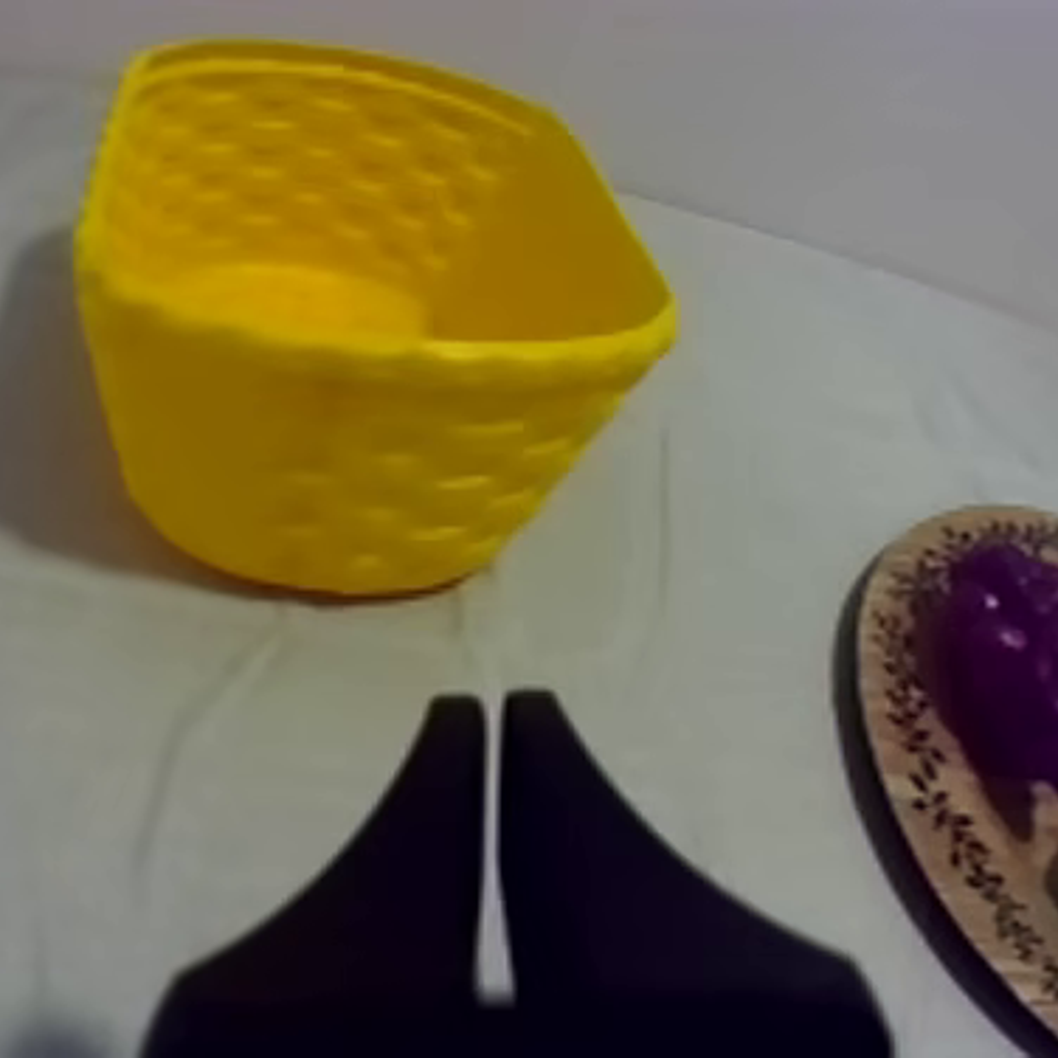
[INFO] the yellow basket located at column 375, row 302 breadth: 17 centimetres
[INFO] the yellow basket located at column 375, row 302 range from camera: 51 centimetres
